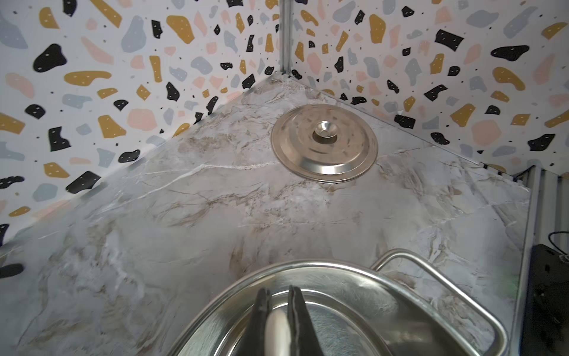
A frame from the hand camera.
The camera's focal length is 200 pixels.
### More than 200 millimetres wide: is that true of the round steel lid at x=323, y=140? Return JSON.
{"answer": true}

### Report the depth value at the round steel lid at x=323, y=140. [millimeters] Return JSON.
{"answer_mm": 470}

